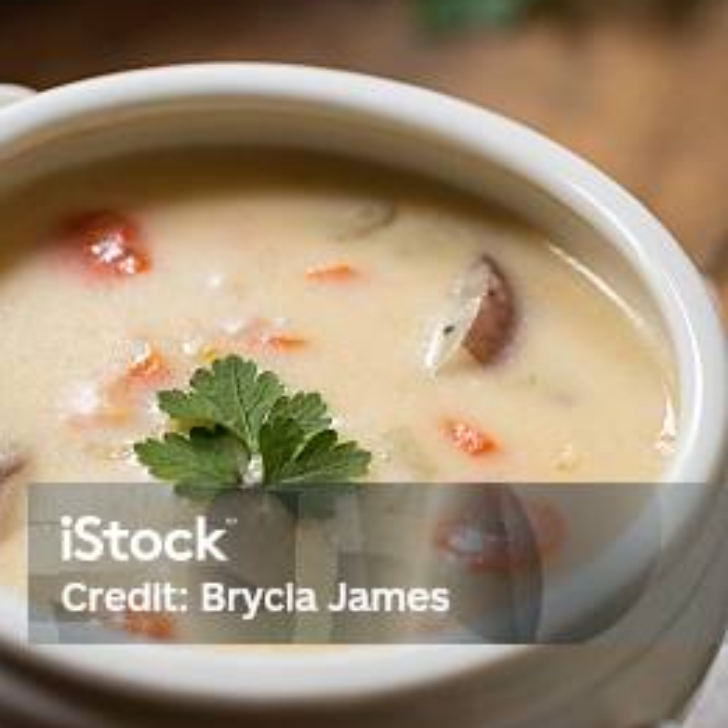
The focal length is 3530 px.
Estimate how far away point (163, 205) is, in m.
0.478
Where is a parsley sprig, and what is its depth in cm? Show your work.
Location: (249, 436)
Endpoints: (143, 439), (369, 456)
Size in the image = √((369 − 143)² + (456 − 439)²) = 227 px
Real size ≈ 2.8 cm
Depth = focal length × real size ÷ size in the image = 3530 × 2.8 ÷ 227 = 43.5 cm
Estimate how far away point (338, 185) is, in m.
0.480
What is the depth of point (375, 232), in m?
0.474
